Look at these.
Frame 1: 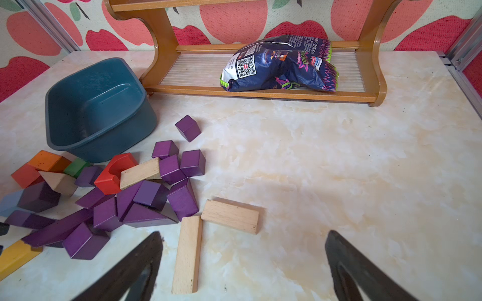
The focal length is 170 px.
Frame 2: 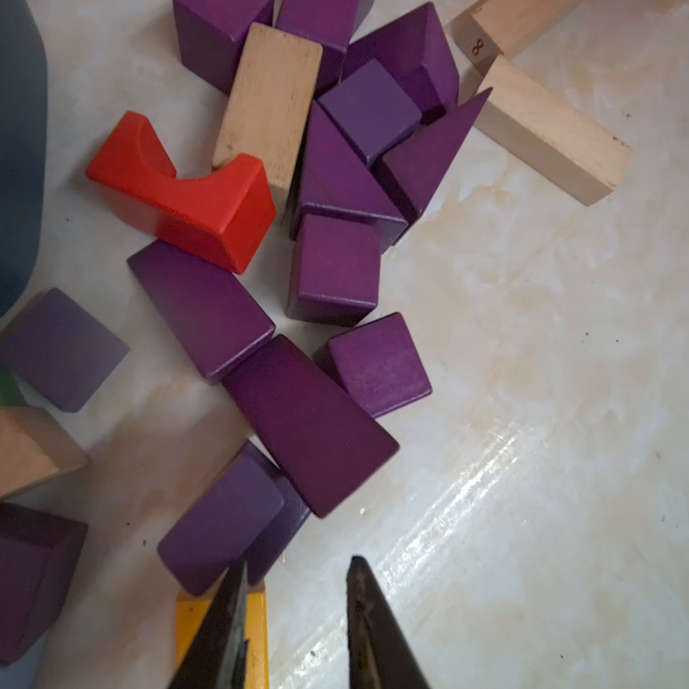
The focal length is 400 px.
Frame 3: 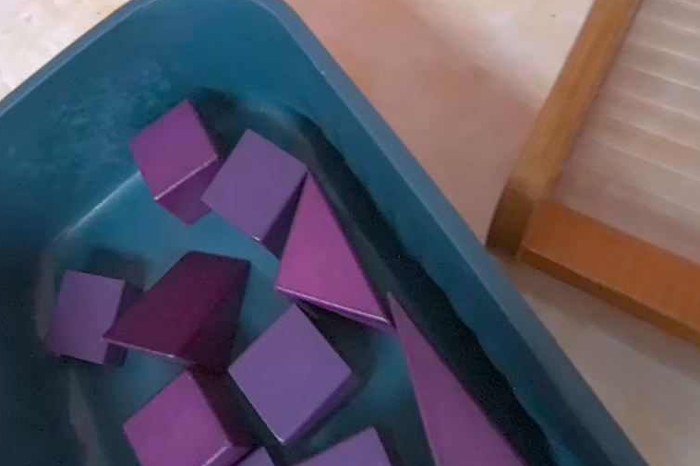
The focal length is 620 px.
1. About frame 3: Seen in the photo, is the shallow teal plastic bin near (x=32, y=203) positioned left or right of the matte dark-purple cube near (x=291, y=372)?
left
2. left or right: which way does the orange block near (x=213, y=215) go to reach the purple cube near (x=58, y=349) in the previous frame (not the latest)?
left
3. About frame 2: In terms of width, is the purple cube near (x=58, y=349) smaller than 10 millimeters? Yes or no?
no
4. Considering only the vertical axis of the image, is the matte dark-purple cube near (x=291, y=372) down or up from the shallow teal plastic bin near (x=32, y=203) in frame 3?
down
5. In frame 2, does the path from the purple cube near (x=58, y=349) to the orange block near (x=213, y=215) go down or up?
up
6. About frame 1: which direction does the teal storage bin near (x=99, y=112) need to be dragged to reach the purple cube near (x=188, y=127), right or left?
right
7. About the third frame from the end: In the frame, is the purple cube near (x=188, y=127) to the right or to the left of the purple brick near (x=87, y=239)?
right
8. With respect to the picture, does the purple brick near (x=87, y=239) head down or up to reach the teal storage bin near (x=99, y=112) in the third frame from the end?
up
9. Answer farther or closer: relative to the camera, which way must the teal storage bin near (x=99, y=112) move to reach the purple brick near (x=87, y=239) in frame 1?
closer
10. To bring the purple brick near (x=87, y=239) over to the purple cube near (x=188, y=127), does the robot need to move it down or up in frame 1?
up
